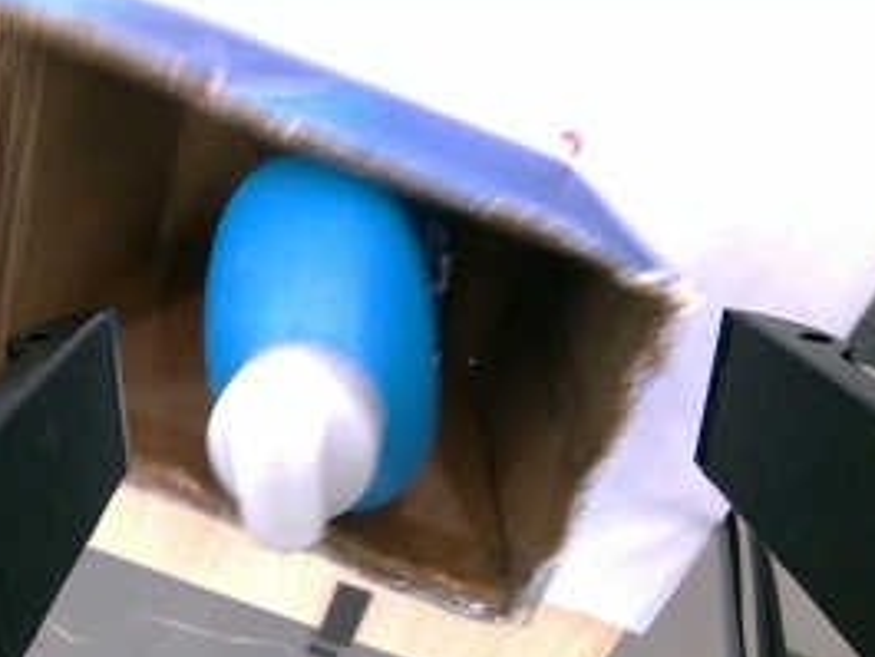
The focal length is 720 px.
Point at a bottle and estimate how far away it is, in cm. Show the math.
Location: (318, 288)
Opposite edges: (206, 353), (437, 353)
Size in pixels = 437 − 206 = 231 px
Actual size ≈ 5.2 cm
Distance = focal length × actual size ÷ size in pixels = 720 × 5.2 ÷ 231 = 16.2 cm
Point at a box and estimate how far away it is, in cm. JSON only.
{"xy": [556, 308], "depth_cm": 23.6}
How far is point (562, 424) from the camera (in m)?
0.19
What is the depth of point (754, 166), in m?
0.29
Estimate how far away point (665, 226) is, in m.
0.30
